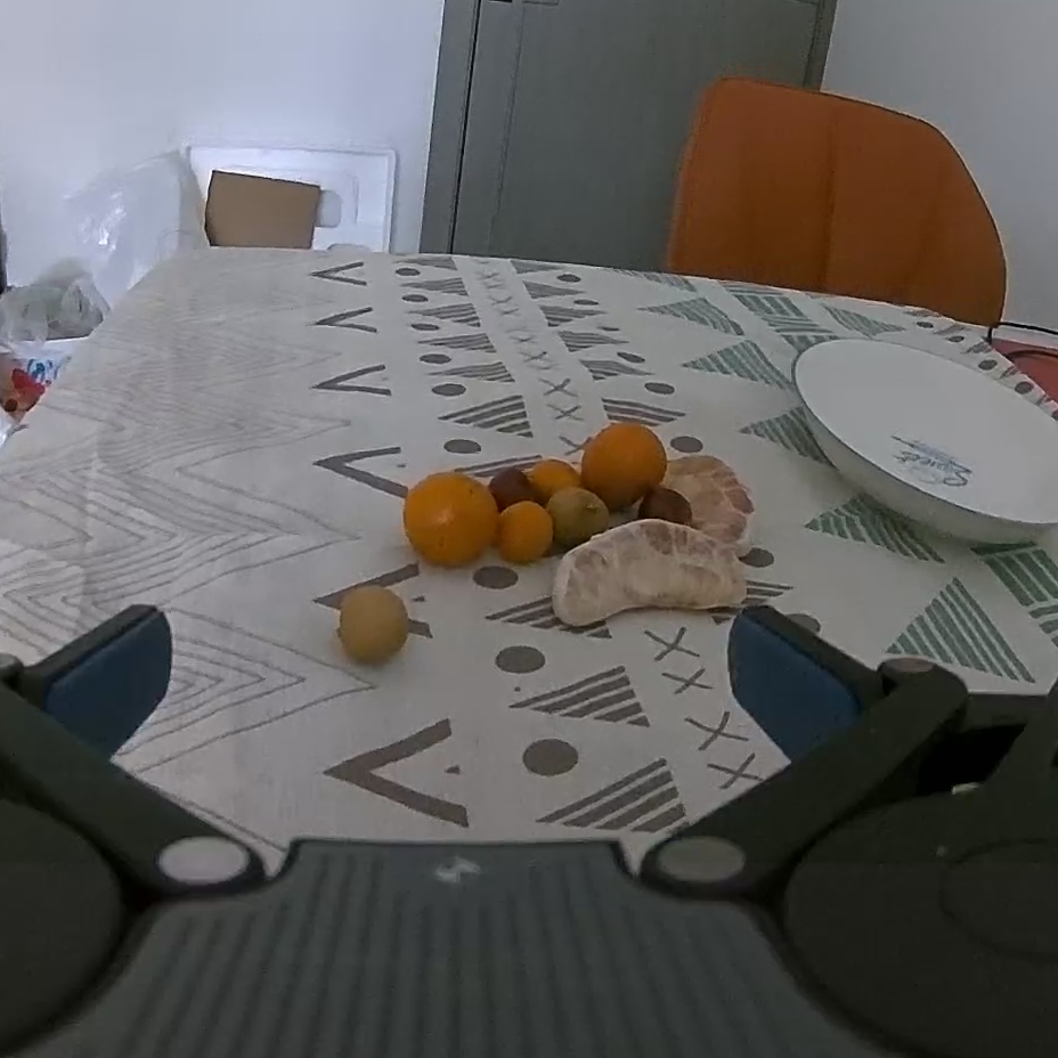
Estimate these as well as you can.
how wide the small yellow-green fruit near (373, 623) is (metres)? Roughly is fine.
About 0.03m
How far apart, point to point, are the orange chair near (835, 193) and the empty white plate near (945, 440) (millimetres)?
About 567mm
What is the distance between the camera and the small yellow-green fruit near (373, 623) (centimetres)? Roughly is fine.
About 30cm
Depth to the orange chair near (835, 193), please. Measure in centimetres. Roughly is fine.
About 95cm
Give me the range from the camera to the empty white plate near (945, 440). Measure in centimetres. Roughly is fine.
About 49cm
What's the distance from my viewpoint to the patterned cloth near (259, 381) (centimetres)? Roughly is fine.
About 47cm
